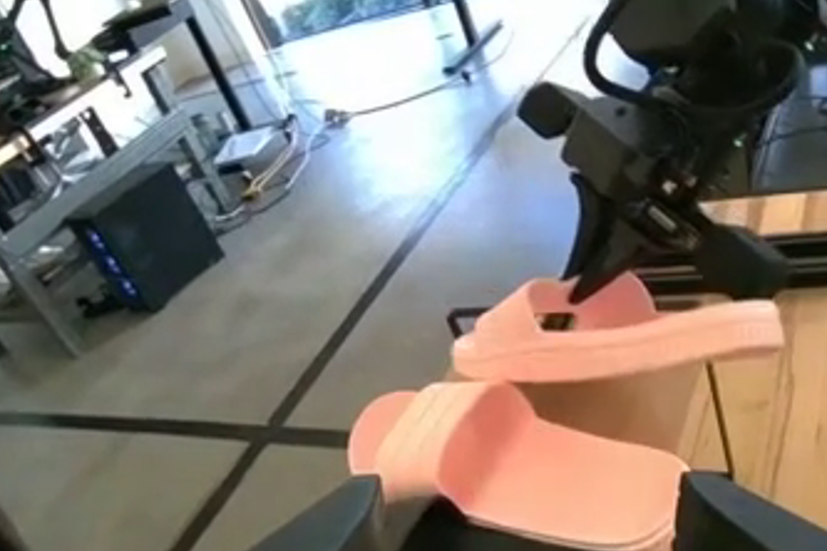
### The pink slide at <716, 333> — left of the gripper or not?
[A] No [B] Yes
A

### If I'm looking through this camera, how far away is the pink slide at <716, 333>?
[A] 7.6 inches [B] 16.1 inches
B

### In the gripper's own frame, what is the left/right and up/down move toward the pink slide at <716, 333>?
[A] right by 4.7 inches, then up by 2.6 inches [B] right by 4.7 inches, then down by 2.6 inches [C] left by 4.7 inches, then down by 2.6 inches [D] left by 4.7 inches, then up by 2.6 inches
B

